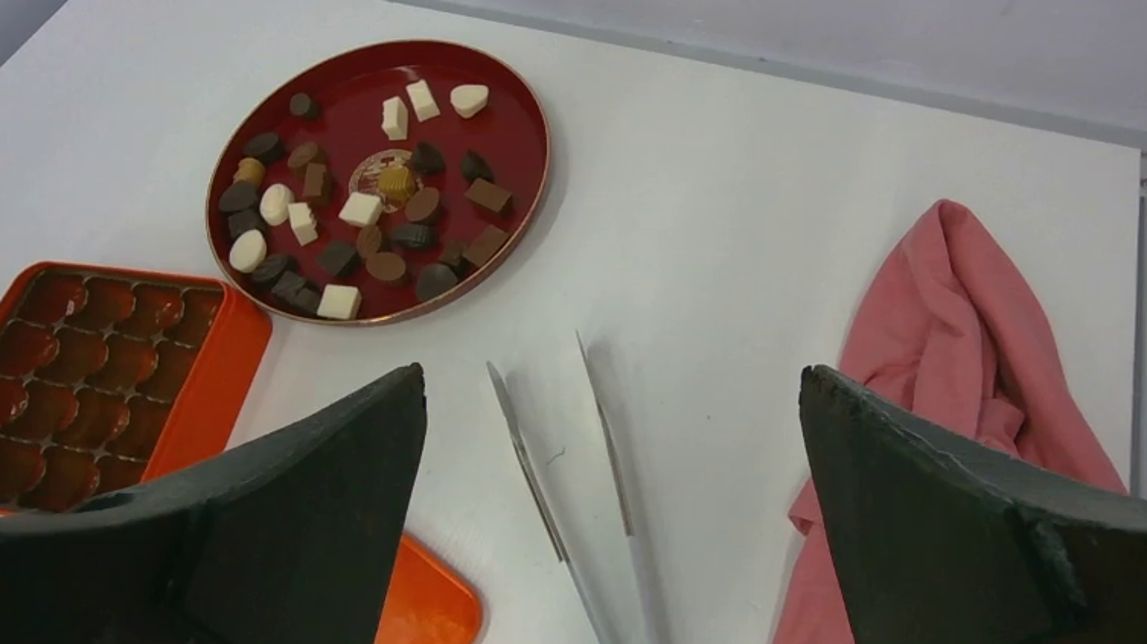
The width of the plate at pixel (508, 134) is 30.0 centimeters.
The chocolate at pixel (363, 210) and the plate at pixel (508, 134) sit about 14.3 centimeters from each other.
From where the picture was taken, the chocolate at pixel (363, 210) is about 55.0 centimeters away.
The box at pixel (81, 363) lies at roughly 48.9 centimeters from the camera.
